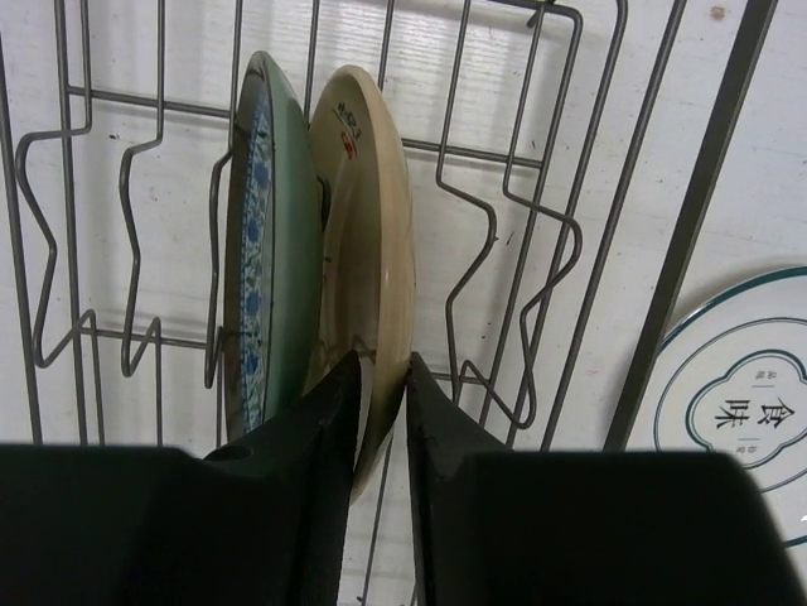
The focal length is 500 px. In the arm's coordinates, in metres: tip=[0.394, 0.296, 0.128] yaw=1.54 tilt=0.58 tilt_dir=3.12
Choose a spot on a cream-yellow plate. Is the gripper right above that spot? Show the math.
Cream-yellow plate: pixel (366, 240)
Where the gripper would land: (382, 365)
Offset right in the picture: about -0.005 m
Offset up in the picture: about 0.036 m
Picture right, in the arm's axes = (cos(yaw), sin(yaw)) = (cos(1.54), sin(1.54)) = (0.031, 1.000)
Picture up, in the arm's axes = (-sin(yaw), cos(yaw)) = (-1.000, 0.031)
Move = offset right * picture right + offset up * picture up = -0.005 * (0.031, 1.000) + 0.036 * (-1.000, 0.031) = (-0.036, -0.004) m
New position = tip + move = (0.394, 0.296) + (-0.036, -0.004) = (0.358, 0.292) m
Distance to move = sqrt((-0.036)^2 + (-0.004)^2) = 0.036 m
Lined up (within 0.02 m)? 0.036 >= 0.02, so no
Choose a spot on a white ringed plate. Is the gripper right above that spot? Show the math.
White ringed plate: pixel (744, 404)
Where the gripper would land: (382, 365)
Offset right in the picture: about 0.205 m
Offset up in the picture: about -0.075 m
Picture right, in the arm's axes = (cos(yaw), sin(yaw)) = (cos(1.54), sin(1.54)) = (0.031, 1.000)
Picture up, in the arm's axes = (-sin(yaw), cos(yaw)) = (-1.000, 0.031)
Move = offset right * picture right + offset up * picture up = 0.205 * (0.031, 1.000) + (-0.075) * (-1.000, 0.031) = (0.081, 0.203) m
New position = tip + move = (0.394, 0.296) + (0.081, 0.203) = (0.475, 0.499) m
Distance to move = sqrt(0.081^2 + 0.203^2) = 0.219 m
Lined up (within 0.02 m)? 0.219 >= 0.02, so no
